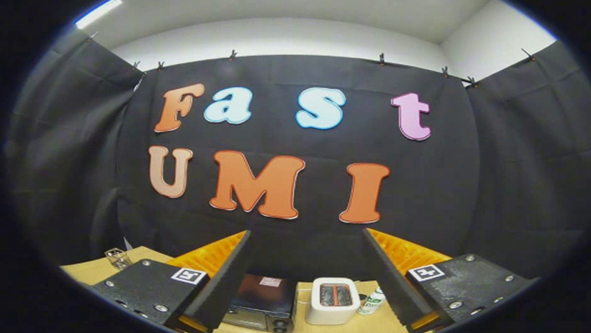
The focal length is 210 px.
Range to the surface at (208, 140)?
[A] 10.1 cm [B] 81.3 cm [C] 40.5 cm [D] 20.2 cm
[B] 81.3 cm
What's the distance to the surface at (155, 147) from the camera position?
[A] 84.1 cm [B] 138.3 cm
[A] 84.1 cm
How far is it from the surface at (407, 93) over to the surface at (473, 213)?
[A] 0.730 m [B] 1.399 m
[A] 0.730 m
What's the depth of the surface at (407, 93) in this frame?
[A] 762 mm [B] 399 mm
[A] 762 mm
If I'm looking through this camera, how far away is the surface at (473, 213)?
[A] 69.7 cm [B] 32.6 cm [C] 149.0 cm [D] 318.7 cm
[A] 69.7 cm
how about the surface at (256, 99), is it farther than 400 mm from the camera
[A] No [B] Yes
[B] Yes
